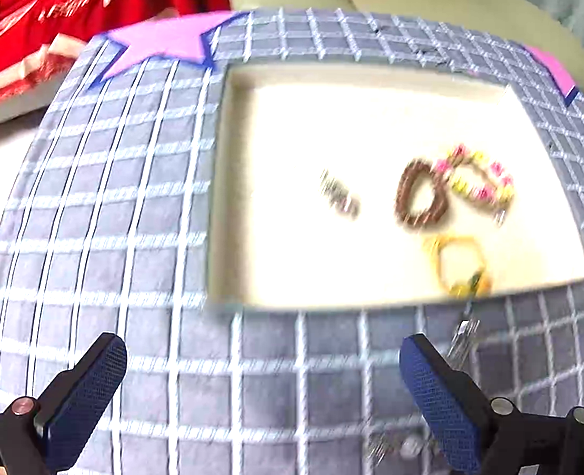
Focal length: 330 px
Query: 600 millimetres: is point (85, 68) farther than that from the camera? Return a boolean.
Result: false
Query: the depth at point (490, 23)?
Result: 589 millimetres
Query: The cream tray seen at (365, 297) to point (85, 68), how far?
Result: 410 millimetres
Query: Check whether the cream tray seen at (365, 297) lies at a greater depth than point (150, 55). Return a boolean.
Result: false
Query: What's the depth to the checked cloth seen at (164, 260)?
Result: 216 millimetres
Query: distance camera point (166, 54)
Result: 321 millimetres
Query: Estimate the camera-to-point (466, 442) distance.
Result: 61 millimetres
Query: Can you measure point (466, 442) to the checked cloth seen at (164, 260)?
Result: 207 millimetres
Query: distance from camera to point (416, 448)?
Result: 167 millimetres
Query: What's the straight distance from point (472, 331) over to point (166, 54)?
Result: 407 millimetres
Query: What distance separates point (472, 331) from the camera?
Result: 199 millimetres
